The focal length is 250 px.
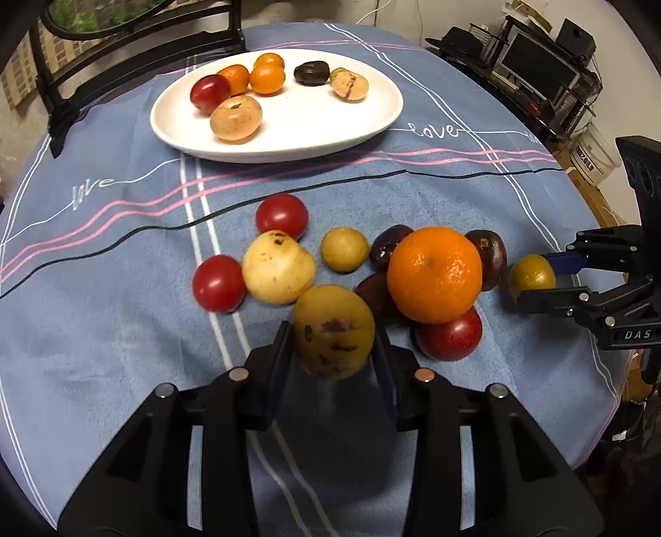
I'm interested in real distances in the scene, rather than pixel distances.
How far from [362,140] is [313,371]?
0.16 metres

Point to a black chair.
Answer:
(148,56)

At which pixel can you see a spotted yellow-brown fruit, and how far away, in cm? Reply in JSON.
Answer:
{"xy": [334, 332], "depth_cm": 9.9}

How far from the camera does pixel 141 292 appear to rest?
0.419 ft

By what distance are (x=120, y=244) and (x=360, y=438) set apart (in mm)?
200

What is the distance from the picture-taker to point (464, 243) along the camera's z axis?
4.01 inches

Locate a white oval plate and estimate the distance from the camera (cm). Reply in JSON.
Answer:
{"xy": [313, 119], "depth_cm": 21.3}

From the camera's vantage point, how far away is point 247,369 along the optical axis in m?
0.08

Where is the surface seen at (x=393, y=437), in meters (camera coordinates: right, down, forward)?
(0.034, 0.096, 0.111)

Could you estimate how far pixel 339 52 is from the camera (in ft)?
1.00

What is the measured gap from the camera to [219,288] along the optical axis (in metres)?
0.12

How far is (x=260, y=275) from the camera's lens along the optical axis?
0.386 ft

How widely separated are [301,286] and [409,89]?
0.31m

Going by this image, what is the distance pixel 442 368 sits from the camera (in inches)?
5.26

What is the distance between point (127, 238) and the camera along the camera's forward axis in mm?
139

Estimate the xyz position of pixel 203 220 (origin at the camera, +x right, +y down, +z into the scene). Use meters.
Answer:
(-0.087, -0.028, 0.157)

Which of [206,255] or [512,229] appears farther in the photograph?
[512,229]

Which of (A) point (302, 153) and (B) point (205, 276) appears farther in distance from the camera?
(A) point (302, 153)

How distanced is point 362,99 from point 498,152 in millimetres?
177

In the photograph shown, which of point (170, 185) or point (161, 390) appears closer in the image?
point (161, 390)
